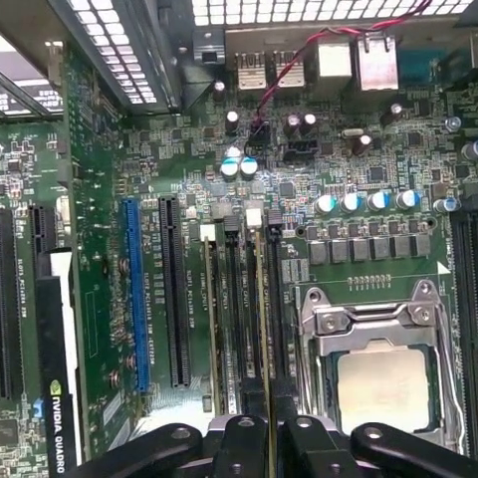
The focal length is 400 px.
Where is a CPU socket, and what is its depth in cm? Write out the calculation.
Location: (378, 369)
Opposite edges: (299, 374), (452, 364)
Size in the image = sqrt((452 - 299)^2 + (374 - 364)^2) = 153 px
Real size: about 7.6 cm
Depth = focal length * real size / size in the image = 400 * 7.6 / 153 = 19.9 cm
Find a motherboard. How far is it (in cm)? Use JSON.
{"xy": [106, 199], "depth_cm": 15.3}
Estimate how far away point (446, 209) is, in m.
0.19
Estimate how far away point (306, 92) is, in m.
0.19
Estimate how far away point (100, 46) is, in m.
0.13
